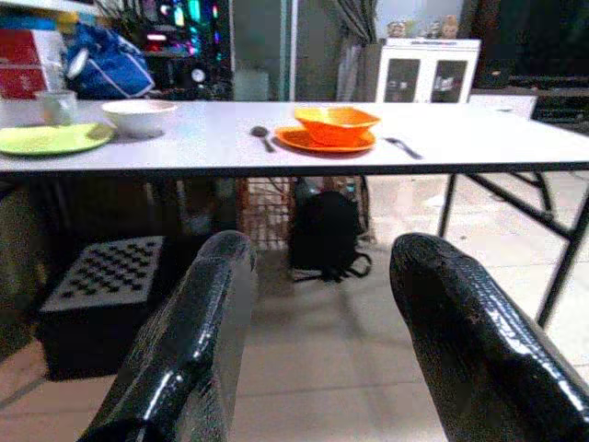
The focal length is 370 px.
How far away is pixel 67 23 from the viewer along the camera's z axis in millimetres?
1234

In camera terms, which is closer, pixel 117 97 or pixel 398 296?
pixel 398 296

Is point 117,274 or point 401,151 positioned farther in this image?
point 117,274

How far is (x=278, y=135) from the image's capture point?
76.6 cm

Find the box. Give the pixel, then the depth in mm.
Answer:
(26, 79), 1143 mm

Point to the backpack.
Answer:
(324, 234)

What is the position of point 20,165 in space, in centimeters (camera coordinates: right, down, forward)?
(-43.7, -8.3, 59.2)

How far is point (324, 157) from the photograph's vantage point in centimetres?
69.0

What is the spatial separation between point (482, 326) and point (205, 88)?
1455 millimetres

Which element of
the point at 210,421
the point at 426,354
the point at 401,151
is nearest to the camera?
the point at 210,421

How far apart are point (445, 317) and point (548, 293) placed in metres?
1.041

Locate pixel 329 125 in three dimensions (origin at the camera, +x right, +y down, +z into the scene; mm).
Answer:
(61, -169, 688)

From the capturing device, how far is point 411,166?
26.66 inches

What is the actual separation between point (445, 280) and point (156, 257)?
1166mm

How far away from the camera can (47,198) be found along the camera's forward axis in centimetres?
126.8

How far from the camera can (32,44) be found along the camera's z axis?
110.8cm

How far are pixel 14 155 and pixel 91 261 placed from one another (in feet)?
1.805

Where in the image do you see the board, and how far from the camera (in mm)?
(106,271), 1075 mm

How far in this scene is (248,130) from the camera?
84.3cm

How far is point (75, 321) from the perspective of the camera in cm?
93.9
